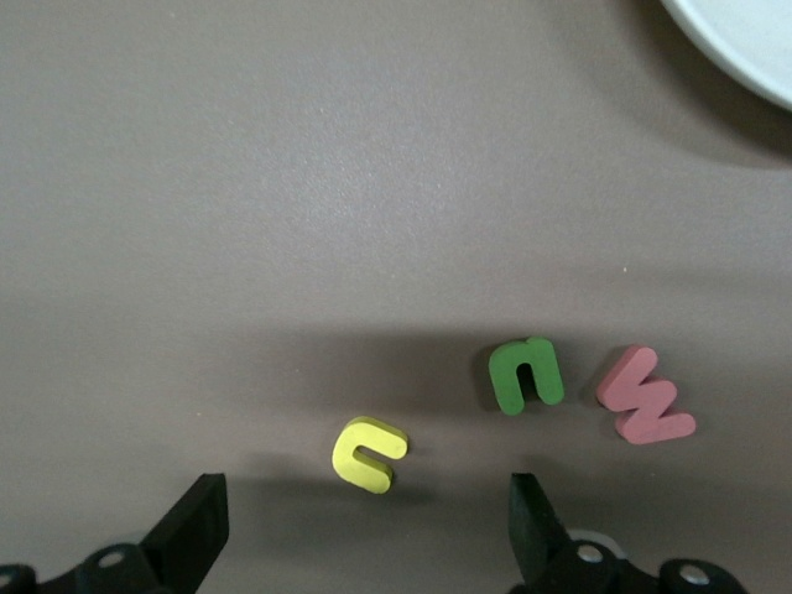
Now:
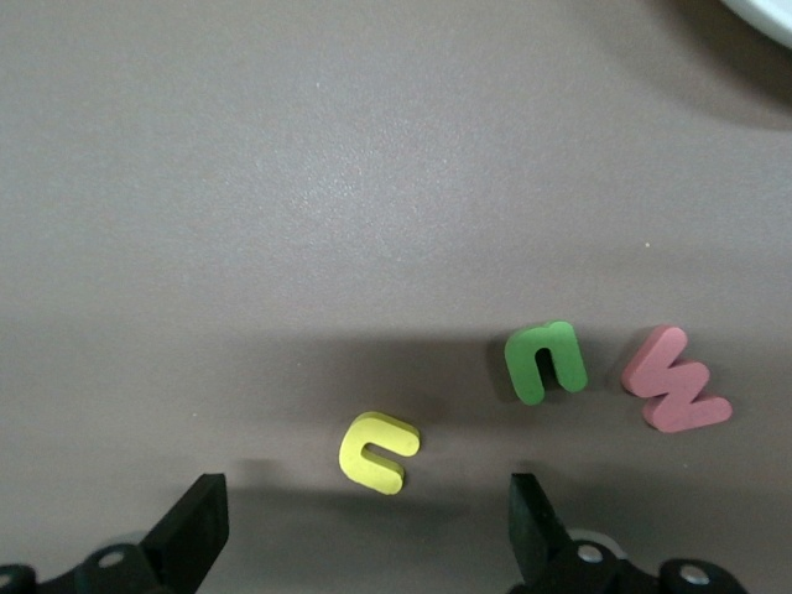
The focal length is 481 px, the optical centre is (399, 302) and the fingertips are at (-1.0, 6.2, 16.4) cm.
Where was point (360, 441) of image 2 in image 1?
[352, 443]
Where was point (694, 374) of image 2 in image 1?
[663, 391]
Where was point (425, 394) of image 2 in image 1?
[413, 400]
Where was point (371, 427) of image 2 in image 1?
[363, 431]
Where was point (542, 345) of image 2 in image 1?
[523, 361]
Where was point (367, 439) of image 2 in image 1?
[358, 442]
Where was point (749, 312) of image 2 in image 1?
[716, 335]
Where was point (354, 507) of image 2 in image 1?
[346, 503]
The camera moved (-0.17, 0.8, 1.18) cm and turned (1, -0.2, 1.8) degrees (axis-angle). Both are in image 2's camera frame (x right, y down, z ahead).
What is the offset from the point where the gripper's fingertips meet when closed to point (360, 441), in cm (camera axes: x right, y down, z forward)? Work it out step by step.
In image 1: (352, 443)
Lens distortion: small
With the camera's turn undone = (352, 443) rotated by (-1, 0.2, -1.8) degrees = (358, 454)
Parallax in y = 454 - 441 = 13 px
Pixels from centre = 454 - 302 = 152 px
Depth = (focal length * move down - pixels from centre * move ahead) / parallax = (481 * 0.8 - 152 * 1.18) / 13 = (384.8 - 179.36) / 13 = 205.44 / 13 = 15.8 cm
Right of the camera = (x - centre x) * depth / focal length = (360 - 399) * 15.8 / 481 = -1.3 cm
Down from the camera = (y - centre y) * depth / focal length = (441 - 302) * 15.8 / 481 = 4.6 cm
From the fingertips = (right, down, depth) - fingertips = (-1.3, 4.6, 15.8) - (-1.0, 6.2, 16.4) = (-0.3, -1.6, -0.6) cm
Is that point where the fingertips would close? maybe
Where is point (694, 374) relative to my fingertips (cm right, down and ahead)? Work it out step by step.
In image 1: (663, 391)
Lens distortion: small
With the camera's turn undone = (663, 391) rotated by (-1, 0.2, -1.8) degrees = (669, 391)
Parallax in x = 669 - 694 = -25 px
Pixels from centre = 669 - 399 = 270 px
Depth = (focal length * move right - pixels from centre * move ahead) / parallax = (481 * (-0.17) - 270 * 1.18) / (-25) = (-81.77 - 318.6) / (-25) = -400.37 / (-25) = 16.0 cm
Right of the camera = (x - centre x) * depth / focal length = (694 - 399) * 16.0 / 481 = 9.8 cm
Down from the camera = (y - centre y) * depth / focal length = (374 - 302) * 16.0 / 481 = 2.4 cm
From the fingertips = (right, down, depth) - fingertips = (9.8, 2.4, 16.0) - (-1.0, 6.2, 16.4) = (10.8, -3.8, -0.4) cm
Is that point where the fingertips would close? no
